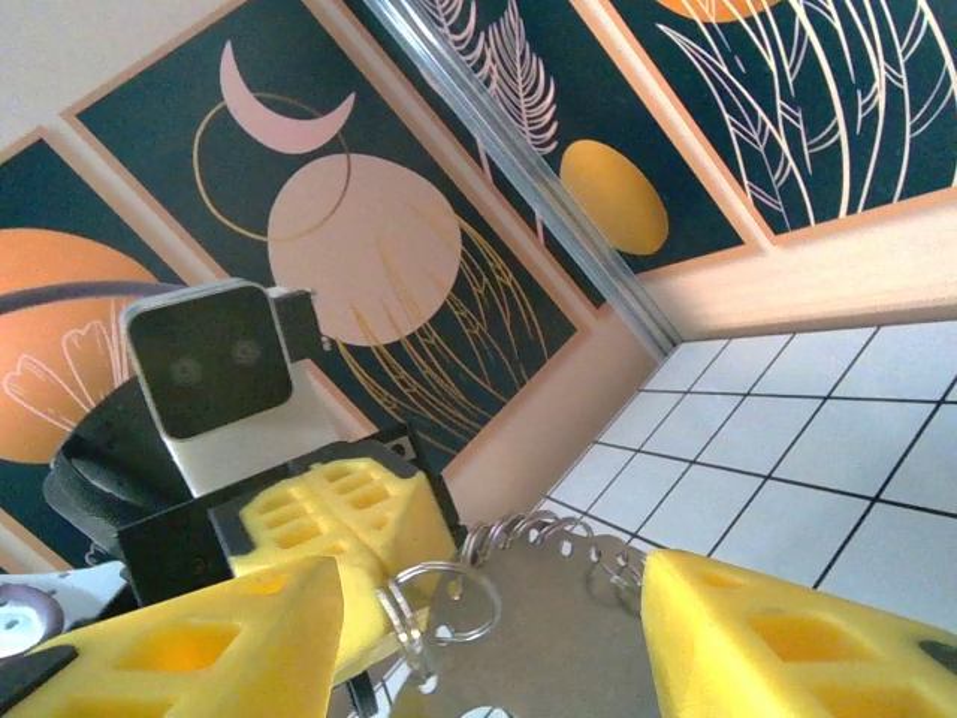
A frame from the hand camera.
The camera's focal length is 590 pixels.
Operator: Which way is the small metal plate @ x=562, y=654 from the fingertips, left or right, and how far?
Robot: 1.5 centimetres to the right.
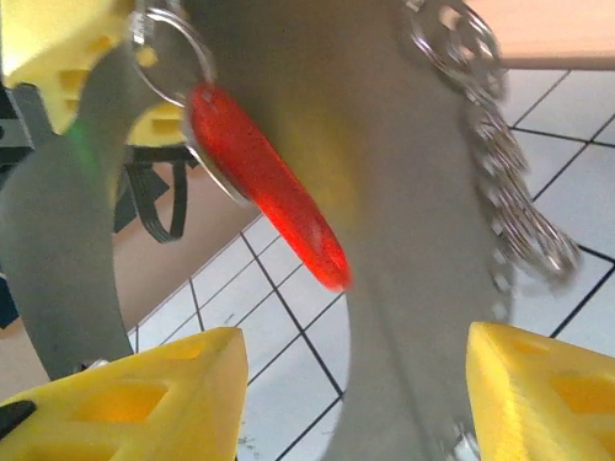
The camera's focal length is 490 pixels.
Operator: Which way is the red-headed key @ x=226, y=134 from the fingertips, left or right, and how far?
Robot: 2.4 centimetres to the left.
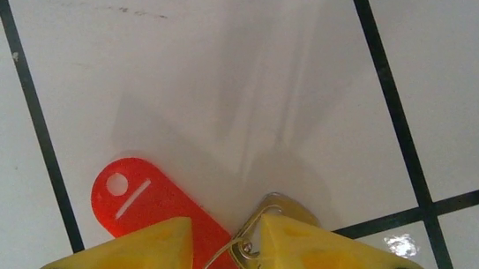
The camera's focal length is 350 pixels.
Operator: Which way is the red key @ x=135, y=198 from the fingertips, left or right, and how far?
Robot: 2.6 centimetres to the left.
